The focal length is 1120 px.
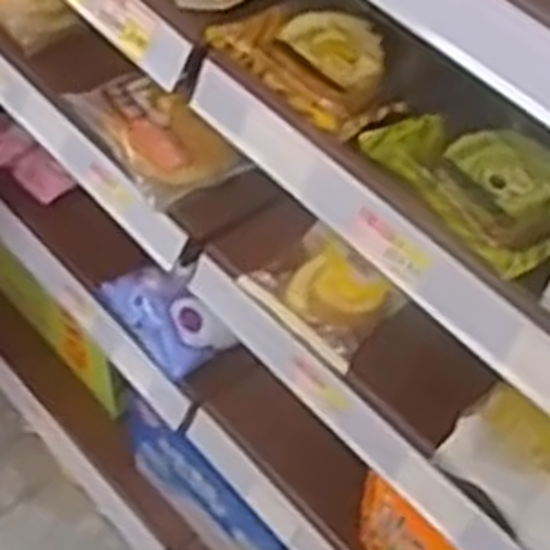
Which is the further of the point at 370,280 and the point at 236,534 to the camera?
the point at 236,534

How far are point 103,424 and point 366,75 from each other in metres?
0.93

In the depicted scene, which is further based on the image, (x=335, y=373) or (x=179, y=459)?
(x=179, y=459)

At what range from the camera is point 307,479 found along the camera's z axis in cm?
117.6

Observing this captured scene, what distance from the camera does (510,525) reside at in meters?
0.81

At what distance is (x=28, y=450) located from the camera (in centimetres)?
175.5

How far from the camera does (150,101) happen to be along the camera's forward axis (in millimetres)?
1080

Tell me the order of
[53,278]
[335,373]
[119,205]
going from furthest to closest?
[53,278] > [119,205] > [335,373]

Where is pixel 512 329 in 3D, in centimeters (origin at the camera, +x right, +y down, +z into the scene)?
(15.2, 3.5, 70.9)

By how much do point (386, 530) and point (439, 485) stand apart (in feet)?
0.66

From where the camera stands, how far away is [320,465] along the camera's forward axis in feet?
3.84

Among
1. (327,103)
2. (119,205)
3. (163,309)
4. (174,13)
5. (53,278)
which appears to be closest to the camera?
(327,103)

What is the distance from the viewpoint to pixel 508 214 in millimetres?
709

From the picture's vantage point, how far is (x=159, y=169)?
3.413 feet

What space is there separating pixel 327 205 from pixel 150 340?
1.746ft

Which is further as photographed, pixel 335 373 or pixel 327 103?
pixel 335 373

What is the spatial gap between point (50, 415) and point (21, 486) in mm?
158

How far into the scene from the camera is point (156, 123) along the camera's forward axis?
106.0 centimetres

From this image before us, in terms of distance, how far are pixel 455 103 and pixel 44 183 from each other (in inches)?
29.58

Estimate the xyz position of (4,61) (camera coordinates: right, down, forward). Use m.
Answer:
(-0.282, -0.224, 1.171)

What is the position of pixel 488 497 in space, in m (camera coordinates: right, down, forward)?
(0.158, 0.164, 0.824)

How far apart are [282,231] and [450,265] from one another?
1.049ft

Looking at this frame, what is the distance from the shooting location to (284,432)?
1.20 meters
